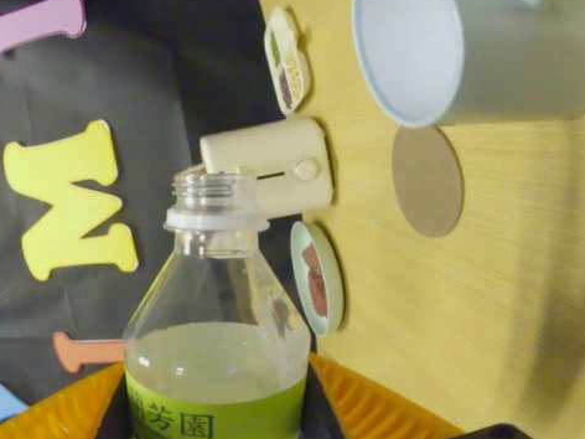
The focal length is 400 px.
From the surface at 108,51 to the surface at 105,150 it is 245 millimeters.
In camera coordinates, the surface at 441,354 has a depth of 337 millimeters.
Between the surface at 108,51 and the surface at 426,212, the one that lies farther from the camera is the surface at 108,51.
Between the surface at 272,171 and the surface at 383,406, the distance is 426 millimeters.
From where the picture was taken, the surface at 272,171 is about 508 millimeters away.
